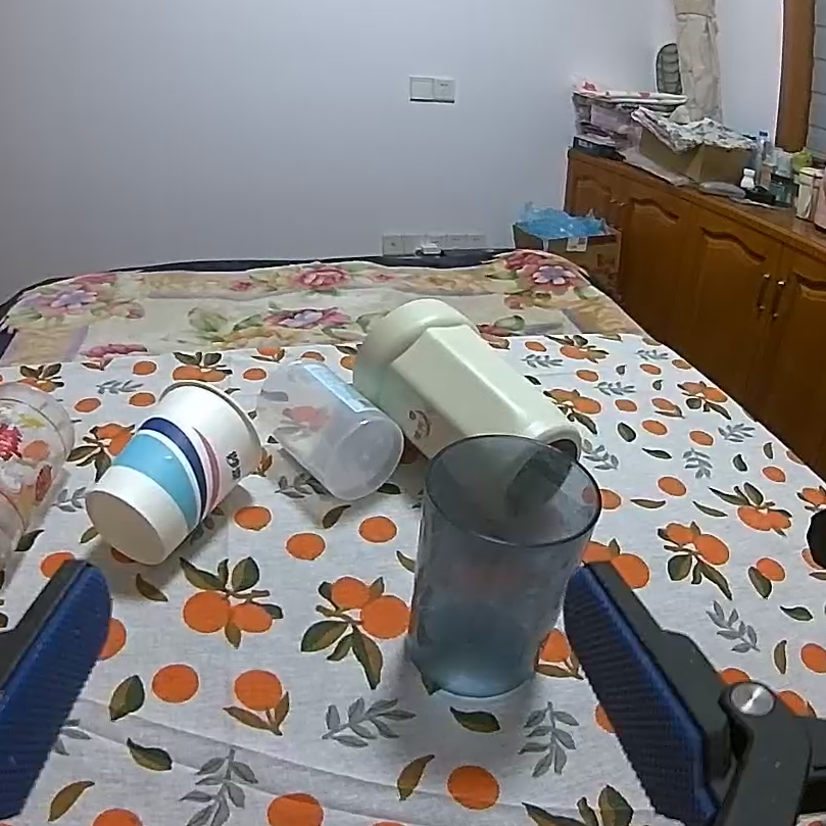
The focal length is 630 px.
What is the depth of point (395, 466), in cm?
36.9
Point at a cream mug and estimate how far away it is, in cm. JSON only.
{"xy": [464, 383], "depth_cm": 34.5}
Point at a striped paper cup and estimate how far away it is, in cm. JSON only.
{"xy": [176, 474], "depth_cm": 30.2}
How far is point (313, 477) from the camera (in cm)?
35.6
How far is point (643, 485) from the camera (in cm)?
37.8
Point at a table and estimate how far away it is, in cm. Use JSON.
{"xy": [242, 739], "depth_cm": 22.6}
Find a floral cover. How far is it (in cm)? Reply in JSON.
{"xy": [303, 300], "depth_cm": 135.3}
